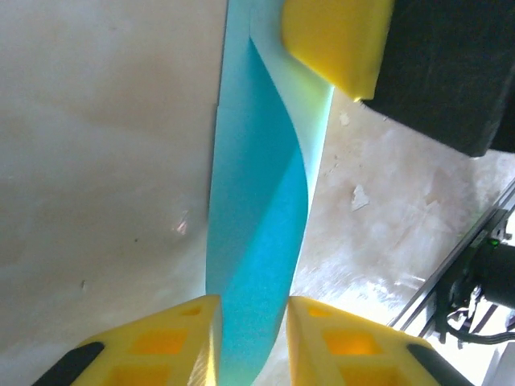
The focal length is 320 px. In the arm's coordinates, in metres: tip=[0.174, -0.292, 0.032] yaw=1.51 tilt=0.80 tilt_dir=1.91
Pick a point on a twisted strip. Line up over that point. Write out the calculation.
Twisted strip: at (257, 233)
Where the gripper would land: (241, 303)
Gap right in the picture ≈ 0.007 m
Gap up in the picture ≈ 0.021 m
Picture right, in the arm's axes = (cos(yaw), sin(yaw)) = (cos(1.51), sin(1.51)) = (0.061, 0.998)
Picture up, in the arm's axes = (-sin(yaw), cos(yaw)) = (-0.998, 0.061)
Move = gap right * picture right + gap up * picture up = 0.007 * (0.061, 0.998) + 0.021 * (-0.998, 0.061) = (-0.021, 0.008) m
Goal = tip + move = (0.174, -0.292) + (-0.021, 0.008) = (0.153, -0.284) m
Distance to move = sqrt((-0.021)^2 + 0.008^2) = 0.022 m
Lined up already (within 0.02 m)? 0.022 >= 0.02, so no
